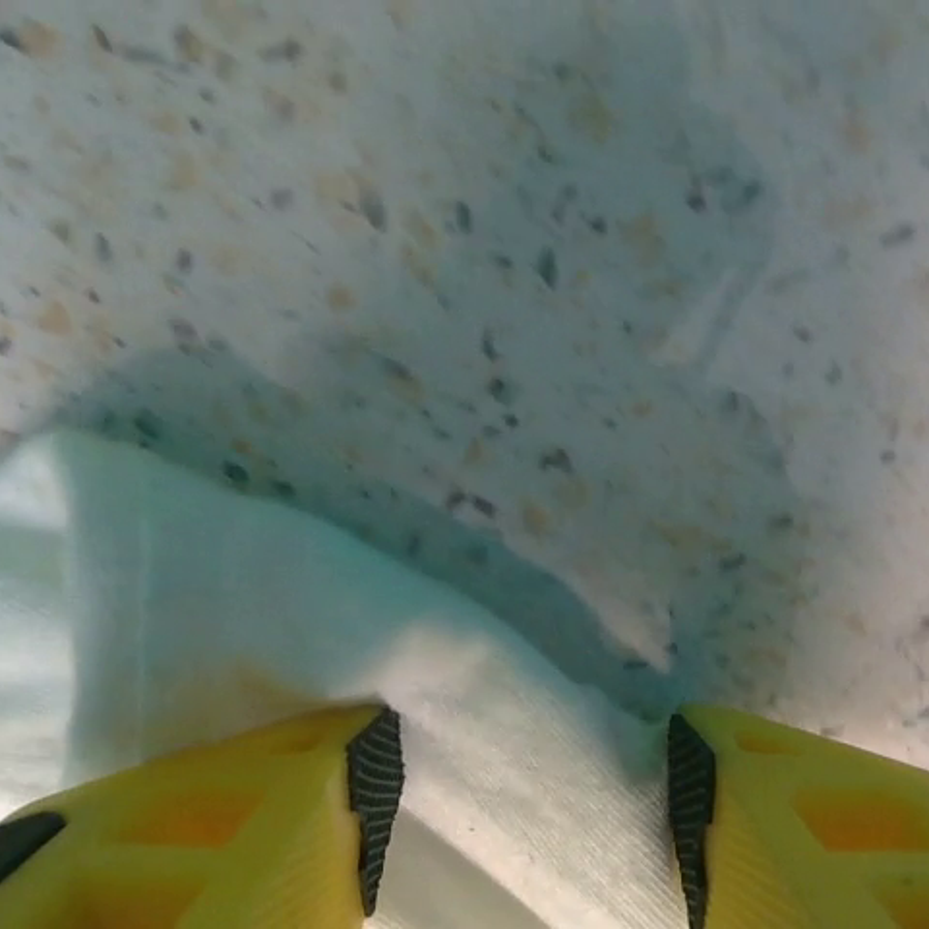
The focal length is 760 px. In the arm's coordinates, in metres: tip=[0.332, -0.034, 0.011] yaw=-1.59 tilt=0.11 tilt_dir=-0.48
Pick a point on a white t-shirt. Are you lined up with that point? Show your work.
White t-shirt: at (535, 775)
Where the gripper would land: (525, 740)
Gap right in the picture ≈ 0.001 m
Gap up in the picture ≈ -0.004 m
Picture right, in the arm's axes = (cos(yaw), sin(yaw)) = (cos(-1.59), sin(-1.59)) = (-0.019, -1.000)
Picture up, in the arm's axes = (-sin(yaw), cos(yaw)) = (1.000, -0.019)
Move = gap right · picture right + gap up · picture up = 0.001 · (-0.019, -1.000) + (-0.004) · (1.000, -0.019) = (-0.004, -0.001) m
Target = tip + move = (0.332, -0.034) + (-0.004, -0.001) = (0.328, -0.035) m
Distance to move = √((-0.004)² + (-0.001)²) = 0.004 m
Lined up (within 0.02 m)? 0.004 < 0.02, so yes
